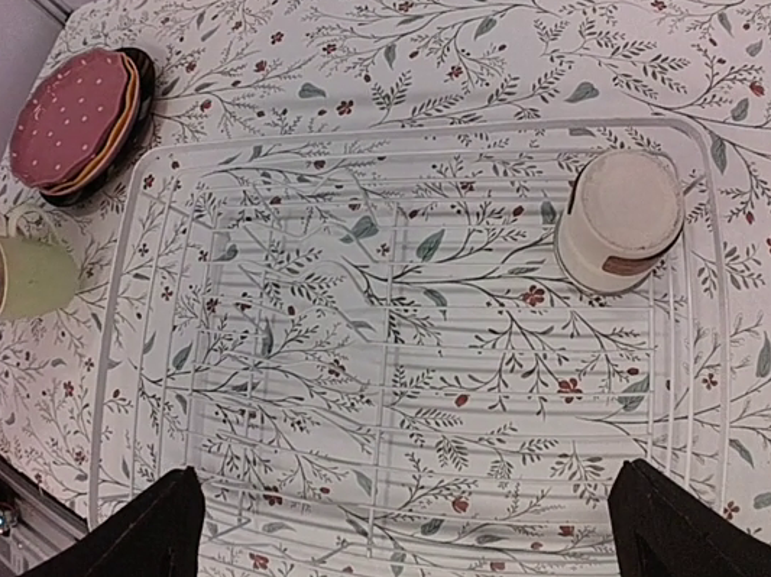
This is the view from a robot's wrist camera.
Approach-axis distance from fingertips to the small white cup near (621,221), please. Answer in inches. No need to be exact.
7
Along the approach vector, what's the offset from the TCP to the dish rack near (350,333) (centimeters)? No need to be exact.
26
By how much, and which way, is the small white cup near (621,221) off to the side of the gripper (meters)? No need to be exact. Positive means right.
0.12
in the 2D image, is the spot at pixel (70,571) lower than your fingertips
yes
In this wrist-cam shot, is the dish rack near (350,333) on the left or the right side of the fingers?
left
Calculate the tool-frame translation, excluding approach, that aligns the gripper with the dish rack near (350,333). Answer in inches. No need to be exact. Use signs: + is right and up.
(-2, -5)
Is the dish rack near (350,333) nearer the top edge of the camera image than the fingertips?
yes
